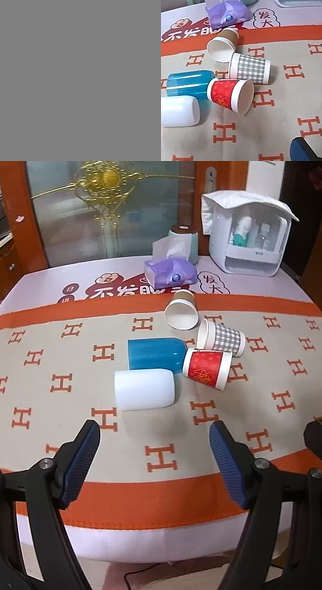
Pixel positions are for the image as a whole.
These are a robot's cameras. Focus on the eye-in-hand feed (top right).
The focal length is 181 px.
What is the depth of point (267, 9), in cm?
62.9
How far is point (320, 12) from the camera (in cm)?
56.5
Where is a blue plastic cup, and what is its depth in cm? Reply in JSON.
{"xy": [189, 83], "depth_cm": 38.7}
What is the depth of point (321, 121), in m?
0.328
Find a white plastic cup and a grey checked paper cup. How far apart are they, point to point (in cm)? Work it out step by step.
White plastic cup: pixel (175, 111), depth ≈ 35.0 cm
Grey checked paper cup: pixel (249, 68), depth ≈ 37.8 cm
Offset in the image plane ≈ 17.5 cm
Depth offset = 37.8 − 35.0 = 2.8 cm
Distance = √(offset in the image plane² + depth offset²) = √(17.5² + 2.8²) = 17.7 cm
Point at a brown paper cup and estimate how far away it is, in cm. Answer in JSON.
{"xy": [222, 46], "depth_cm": 45.1}
